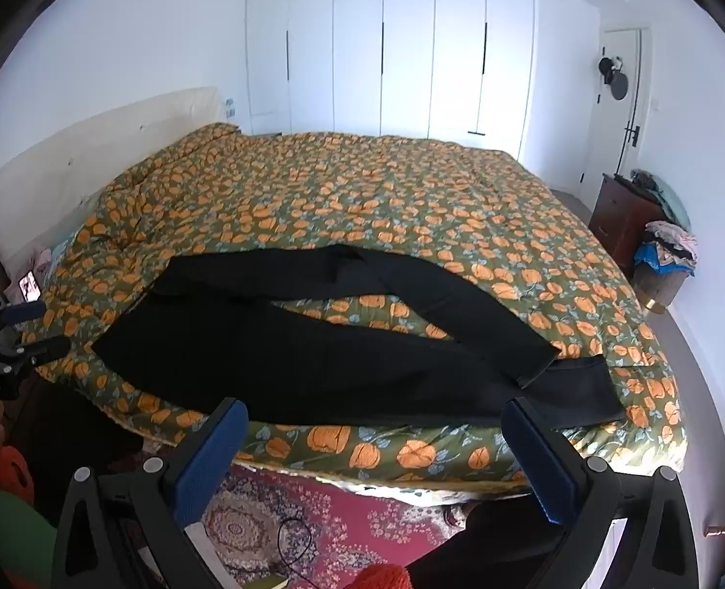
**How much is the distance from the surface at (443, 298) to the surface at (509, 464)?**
304 millimetres.

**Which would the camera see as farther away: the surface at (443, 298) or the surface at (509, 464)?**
The surface at (443, 298).

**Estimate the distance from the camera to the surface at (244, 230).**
764 millimetres.

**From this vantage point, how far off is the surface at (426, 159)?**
1269 millimetres.

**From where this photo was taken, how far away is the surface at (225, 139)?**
1420 millimetres.

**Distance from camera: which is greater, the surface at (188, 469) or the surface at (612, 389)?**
The surface at (612, 389).

